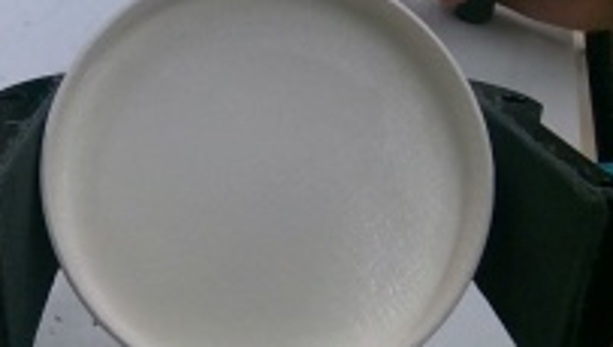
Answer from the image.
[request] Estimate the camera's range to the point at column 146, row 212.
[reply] 8.4 cm
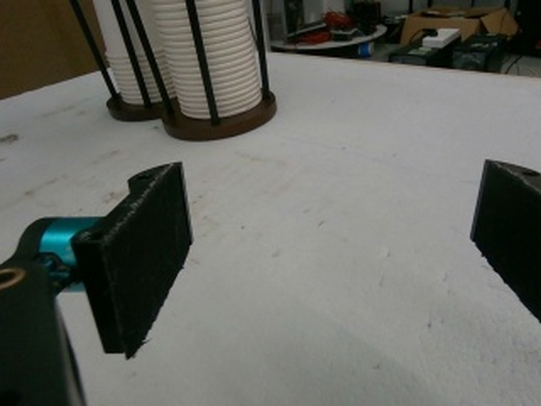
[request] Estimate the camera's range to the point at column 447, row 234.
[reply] 18.0 cm
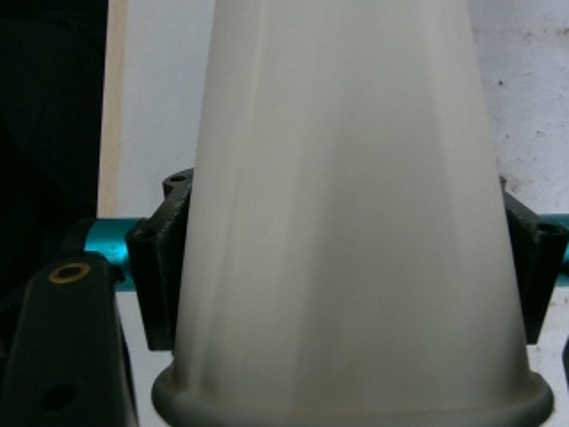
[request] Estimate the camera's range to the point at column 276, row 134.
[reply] 7.0 cm
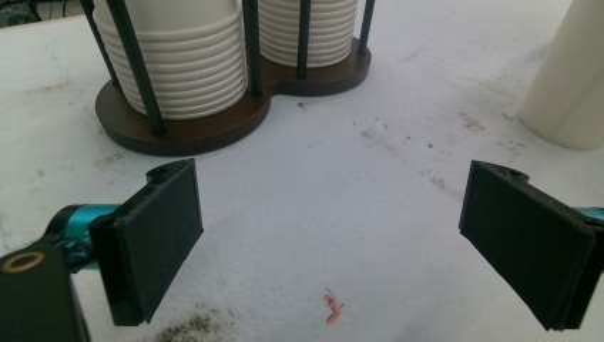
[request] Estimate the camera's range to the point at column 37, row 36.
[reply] 26.7 cm
